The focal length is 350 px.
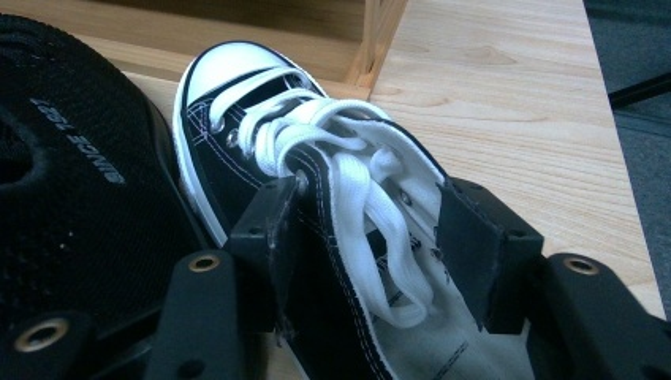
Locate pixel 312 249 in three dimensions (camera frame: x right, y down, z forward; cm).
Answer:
(-0.6, 1.7, 9.5)

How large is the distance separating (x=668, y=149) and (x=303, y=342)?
4.783 feet

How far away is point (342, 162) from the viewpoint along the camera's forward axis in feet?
0.339

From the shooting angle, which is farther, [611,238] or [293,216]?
[611,238]

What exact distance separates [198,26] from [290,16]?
0.078 meters

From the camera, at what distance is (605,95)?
0.793 feet

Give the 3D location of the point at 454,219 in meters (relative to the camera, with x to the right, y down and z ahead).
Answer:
(0.032, 0.008, 0.091)

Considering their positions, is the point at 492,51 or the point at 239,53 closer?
the point at 239,53

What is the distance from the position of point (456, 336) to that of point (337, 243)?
0.084 metres

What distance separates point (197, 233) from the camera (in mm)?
129

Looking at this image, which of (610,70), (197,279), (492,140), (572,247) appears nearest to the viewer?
(197,279)

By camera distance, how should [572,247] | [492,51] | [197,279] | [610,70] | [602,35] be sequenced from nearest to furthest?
[197,279] < [572,247] < [492,51] < [610,70] < [602,35]

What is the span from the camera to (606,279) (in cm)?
6.3

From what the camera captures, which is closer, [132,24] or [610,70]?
[132,24]

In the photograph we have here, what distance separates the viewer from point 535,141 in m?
0.216

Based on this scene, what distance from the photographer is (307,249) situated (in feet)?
0.316

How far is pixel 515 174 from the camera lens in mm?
201

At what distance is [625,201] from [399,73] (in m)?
0.161

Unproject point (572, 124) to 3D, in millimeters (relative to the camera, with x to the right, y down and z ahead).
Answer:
(157, -43, 225)

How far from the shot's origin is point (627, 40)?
136.8 cm

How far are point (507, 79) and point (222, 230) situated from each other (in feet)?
0.753

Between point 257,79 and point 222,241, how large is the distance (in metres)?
0.079

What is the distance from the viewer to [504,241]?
70 mm
